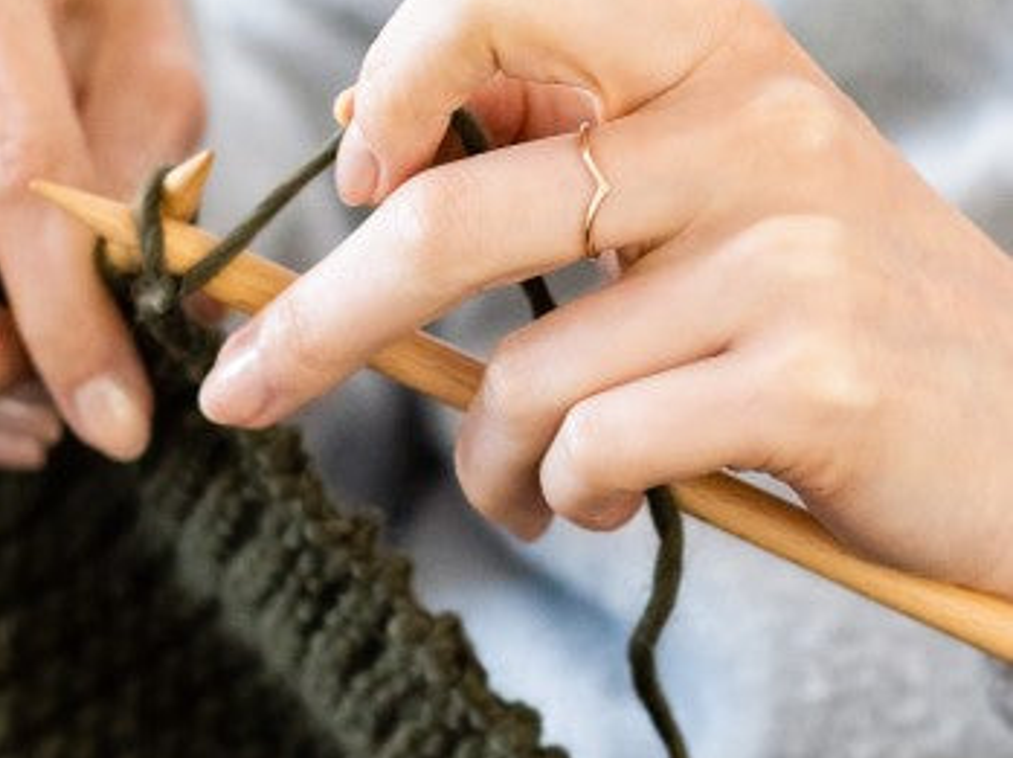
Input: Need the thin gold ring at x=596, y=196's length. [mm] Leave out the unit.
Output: 18
